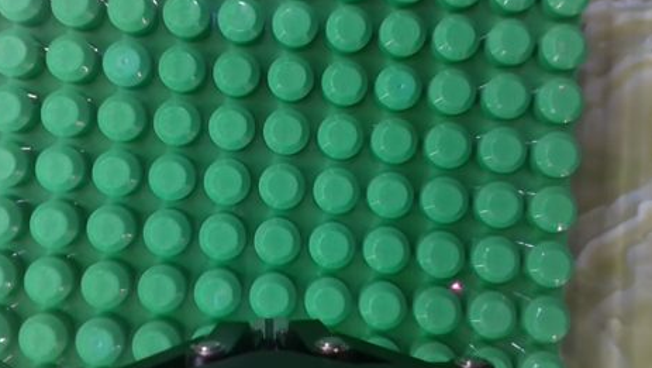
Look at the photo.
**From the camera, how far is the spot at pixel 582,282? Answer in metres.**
Approximately 0.451 meters.

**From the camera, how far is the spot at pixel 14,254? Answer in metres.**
I'd estimate 0.361 meters.

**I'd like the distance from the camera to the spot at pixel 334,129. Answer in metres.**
0.369 meters or so.

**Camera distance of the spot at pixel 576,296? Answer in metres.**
Roughly 0.450 meters.

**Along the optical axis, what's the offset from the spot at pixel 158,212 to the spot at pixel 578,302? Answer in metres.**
That's about 0.088 meters.

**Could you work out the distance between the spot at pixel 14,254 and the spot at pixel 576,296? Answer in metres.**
It's about 0.362 meters.

